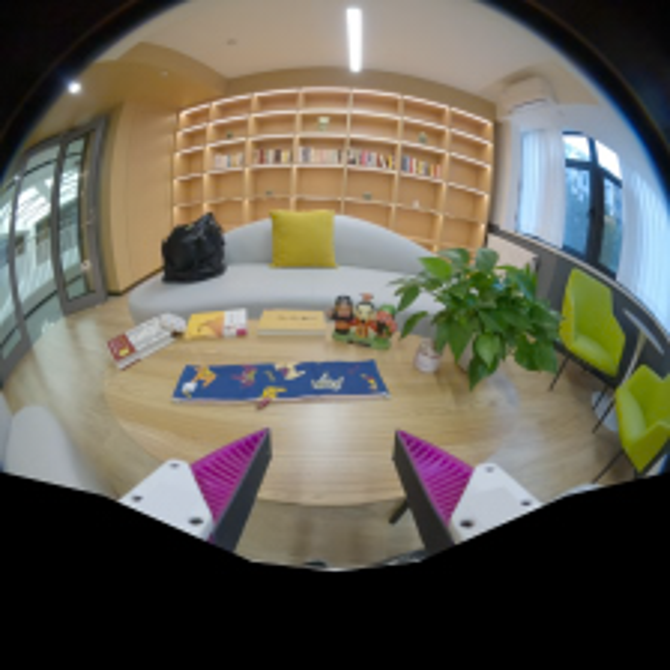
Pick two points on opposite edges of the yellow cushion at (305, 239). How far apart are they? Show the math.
Physical size ~ 37.0 cm
Edges: (273, 239), (333, 239)
Size in the image = 333 - 273 = 60 px
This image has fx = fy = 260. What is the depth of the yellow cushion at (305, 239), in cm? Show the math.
Distance from the camera = focal length * physical size / size in the image = 260 * 37.0 / 60 = 160.3 cm
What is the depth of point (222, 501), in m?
0.078
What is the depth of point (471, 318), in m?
0.519
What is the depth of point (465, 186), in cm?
244.6
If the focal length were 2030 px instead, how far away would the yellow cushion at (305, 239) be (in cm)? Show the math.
Distance from the camera = focal length * physical size / size in the image = 2030 * 37.0 / 60 = 1251.8 cm
